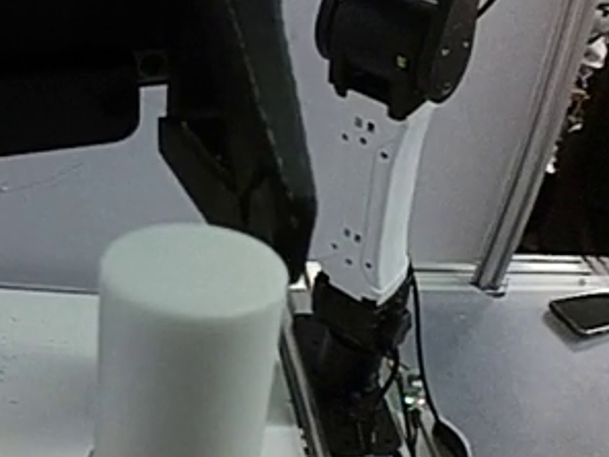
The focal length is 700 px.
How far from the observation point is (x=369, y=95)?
48.0 centimetres

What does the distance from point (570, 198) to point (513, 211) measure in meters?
0.835

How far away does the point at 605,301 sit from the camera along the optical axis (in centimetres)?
93.2

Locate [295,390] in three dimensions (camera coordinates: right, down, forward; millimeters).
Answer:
(-7, 162, 698)

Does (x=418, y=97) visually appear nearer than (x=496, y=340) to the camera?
Yes

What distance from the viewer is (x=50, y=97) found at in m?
0.140

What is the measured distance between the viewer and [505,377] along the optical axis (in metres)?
0.769

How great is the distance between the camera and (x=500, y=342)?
825mm

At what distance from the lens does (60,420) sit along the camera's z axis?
59.3cm

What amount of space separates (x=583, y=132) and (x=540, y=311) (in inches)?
30.90

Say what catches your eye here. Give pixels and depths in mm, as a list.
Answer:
- bottle [186, 402]: 57 mm

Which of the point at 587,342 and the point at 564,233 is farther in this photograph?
the point at 564,233

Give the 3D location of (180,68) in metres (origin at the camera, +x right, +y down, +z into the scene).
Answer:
(-0.025, -0.032, 0.137)

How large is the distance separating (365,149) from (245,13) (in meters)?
0.417

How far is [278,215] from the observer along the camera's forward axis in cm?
9.4

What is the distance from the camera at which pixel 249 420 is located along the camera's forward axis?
6.2 centimetres

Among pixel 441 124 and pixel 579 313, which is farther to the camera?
pixel 579 313

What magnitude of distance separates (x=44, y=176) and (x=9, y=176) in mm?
38
